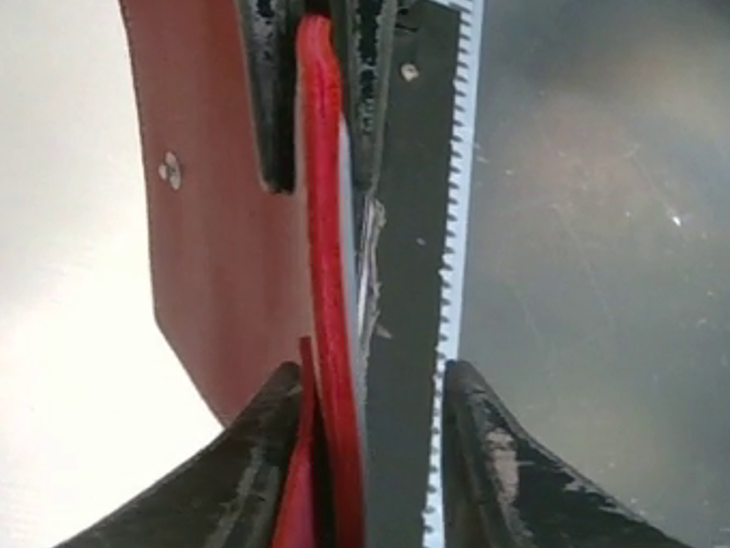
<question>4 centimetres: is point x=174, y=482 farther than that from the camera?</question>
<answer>Yes</answer>
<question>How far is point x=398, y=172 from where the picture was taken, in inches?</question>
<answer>21.8 inches</answer>
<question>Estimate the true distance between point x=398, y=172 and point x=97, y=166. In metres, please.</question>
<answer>0.175 metres</answer>
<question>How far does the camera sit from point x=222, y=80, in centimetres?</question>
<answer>17.4 centimetres</answer>
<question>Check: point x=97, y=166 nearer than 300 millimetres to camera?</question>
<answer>No</answer>
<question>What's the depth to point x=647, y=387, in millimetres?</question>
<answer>599 millimetres</answer>
